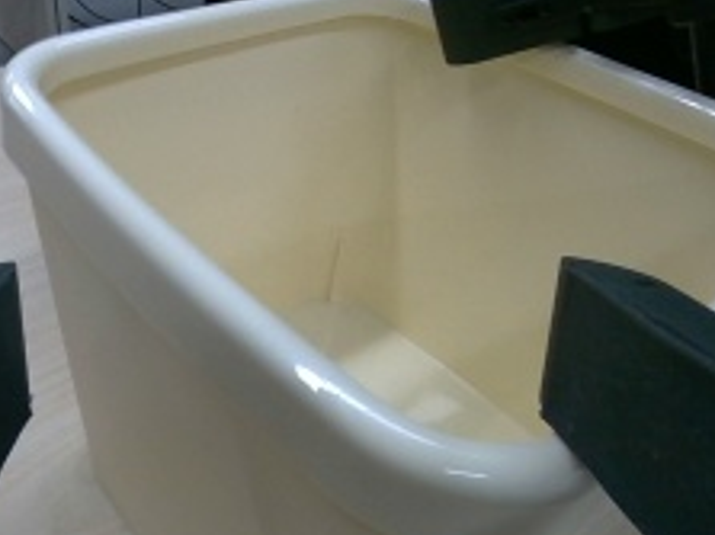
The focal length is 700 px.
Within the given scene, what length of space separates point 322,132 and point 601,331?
190 millimetres

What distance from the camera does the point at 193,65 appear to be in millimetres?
206

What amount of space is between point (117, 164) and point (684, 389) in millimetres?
169

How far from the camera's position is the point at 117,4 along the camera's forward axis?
84.20 inches

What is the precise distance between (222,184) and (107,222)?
0.111 m

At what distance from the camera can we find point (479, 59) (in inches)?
8.76

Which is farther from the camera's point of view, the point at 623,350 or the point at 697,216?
the point at 697,216

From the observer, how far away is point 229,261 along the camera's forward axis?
265 millimetres

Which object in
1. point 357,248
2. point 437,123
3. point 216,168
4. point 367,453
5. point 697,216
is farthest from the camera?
point 357,248

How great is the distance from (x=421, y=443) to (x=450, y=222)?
0.586 feet

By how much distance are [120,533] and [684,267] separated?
0.196 metres

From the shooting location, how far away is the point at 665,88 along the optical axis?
0.690 ft

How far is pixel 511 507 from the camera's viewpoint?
0.097 metres

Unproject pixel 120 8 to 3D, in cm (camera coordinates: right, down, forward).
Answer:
(-76.1, -83.9, 212.5)

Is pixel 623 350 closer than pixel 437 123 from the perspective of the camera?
Yes

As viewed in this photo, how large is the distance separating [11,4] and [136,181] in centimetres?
194.1

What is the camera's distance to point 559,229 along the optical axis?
24.6cm

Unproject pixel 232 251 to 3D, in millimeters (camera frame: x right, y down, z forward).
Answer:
(-48, -6, 263)

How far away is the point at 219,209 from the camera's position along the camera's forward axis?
0.809ft

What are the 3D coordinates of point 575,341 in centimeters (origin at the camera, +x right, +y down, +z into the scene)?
(2.6, 0.9, 9.3)

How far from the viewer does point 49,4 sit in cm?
160.4

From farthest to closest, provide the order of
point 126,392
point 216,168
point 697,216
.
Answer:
1. point 216,168
2. point 697,216
3. point 126,392

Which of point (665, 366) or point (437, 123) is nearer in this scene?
point (665, 366)
